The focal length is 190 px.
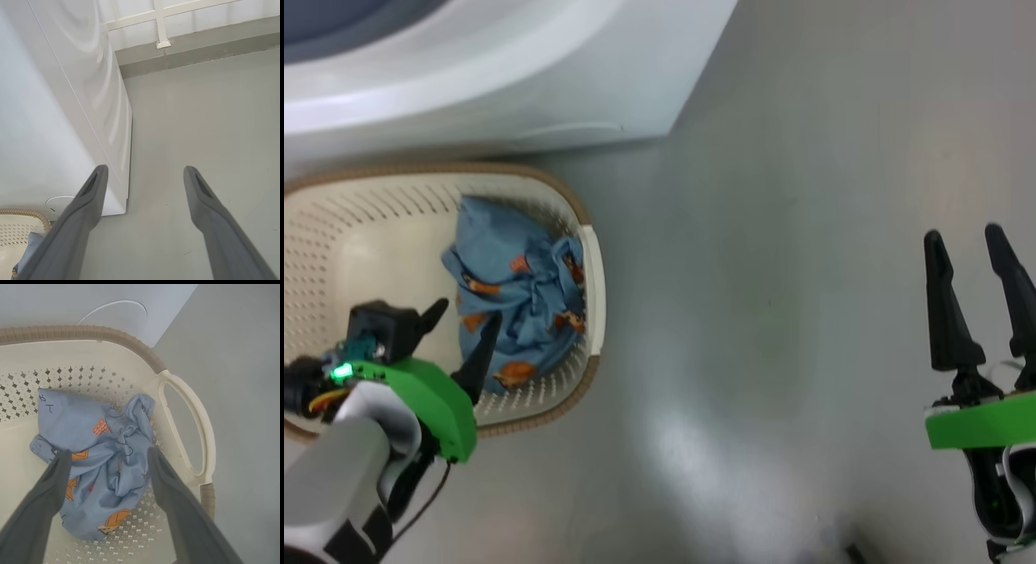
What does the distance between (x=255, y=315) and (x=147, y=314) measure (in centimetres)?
48.4

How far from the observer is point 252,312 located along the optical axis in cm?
55.6

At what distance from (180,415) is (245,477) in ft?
0.524

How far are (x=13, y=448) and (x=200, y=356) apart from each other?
15.89 inches

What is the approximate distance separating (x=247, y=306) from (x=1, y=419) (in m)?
0.674

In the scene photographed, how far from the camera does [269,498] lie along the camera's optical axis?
1.211 ft

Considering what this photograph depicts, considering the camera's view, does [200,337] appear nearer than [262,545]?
No

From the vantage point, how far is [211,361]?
434 mm

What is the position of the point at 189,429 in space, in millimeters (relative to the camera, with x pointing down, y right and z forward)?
(10, 89, 360)

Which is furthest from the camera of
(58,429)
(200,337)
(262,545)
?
(200,337)

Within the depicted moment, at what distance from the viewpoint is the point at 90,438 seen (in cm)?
20.9

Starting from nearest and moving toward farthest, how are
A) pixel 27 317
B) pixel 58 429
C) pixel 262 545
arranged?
1. pixel 27 317
2. pixel 58 429
3. pixel 262 545

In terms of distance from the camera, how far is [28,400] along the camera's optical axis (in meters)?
0.222

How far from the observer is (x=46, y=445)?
214 mm

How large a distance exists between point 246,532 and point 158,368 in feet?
1.026

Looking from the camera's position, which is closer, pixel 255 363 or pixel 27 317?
pixel 27 317

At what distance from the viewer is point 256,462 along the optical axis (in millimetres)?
387

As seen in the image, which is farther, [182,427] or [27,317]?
[182,427]

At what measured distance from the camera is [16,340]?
0.517 ft

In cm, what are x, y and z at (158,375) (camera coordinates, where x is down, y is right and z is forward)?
(-4.7, 1.8, 18.9)

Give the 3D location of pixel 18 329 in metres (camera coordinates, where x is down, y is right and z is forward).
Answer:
(-0.084, -0.107, 0.152)

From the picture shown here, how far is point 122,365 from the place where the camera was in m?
0.209

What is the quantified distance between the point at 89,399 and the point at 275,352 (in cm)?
53.9
